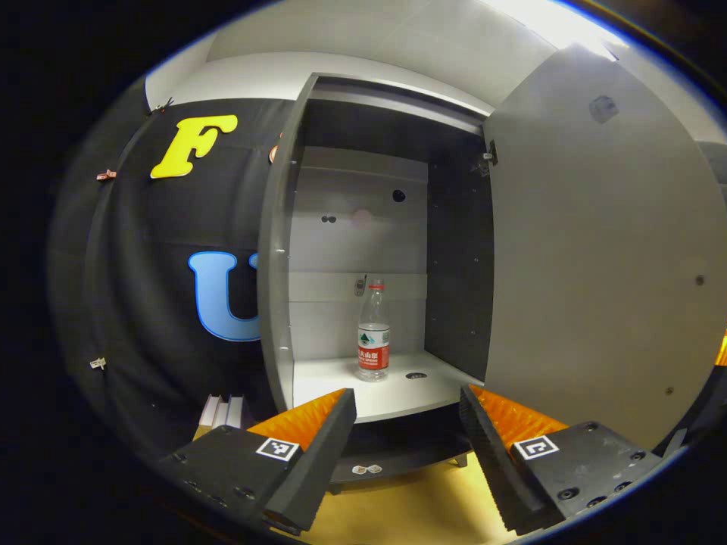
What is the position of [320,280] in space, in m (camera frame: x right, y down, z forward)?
(-0.102, 0.021, 0.569)

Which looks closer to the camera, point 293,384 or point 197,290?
point 293,384

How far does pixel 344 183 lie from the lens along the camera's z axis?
0.598 metres

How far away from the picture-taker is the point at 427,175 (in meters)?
0.651

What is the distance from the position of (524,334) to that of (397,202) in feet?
1.615

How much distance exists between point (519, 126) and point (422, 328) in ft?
2.001

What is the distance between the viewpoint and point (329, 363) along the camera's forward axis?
55.2 centimetres

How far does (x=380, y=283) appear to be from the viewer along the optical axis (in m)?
0.471

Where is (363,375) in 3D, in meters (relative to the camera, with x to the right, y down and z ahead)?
(-0.006, 0.240, 0.462)

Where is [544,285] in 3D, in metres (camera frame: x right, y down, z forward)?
(0.255, 0.021, 0.275)

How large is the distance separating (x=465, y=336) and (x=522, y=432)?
1.389 ft

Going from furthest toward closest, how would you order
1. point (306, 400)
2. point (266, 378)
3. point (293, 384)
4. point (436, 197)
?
1. point (266, 378)
2. point (436, 197)
3. point (293, 384)
4. point (306, 400)

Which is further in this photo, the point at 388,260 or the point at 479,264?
the point at 388,260

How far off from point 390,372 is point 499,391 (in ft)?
0.807

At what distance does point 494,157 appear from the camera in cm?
36.3

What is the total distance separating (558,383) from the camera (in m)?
0.223

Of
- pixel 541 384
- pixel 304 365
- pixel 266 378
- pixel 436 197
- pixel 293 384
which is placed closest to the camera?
pixel 541 384

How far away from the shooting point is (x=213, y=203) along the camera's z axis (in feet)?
2.064

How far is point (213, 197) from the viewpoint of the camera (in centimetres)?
62.8

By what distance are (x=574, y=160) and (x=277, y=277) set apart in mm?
459

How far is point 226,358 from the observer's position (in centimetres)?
63.2

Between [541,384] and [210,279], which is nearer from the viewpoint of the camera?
[541,384]

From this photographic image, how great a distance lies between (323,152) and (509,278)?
1.878ft
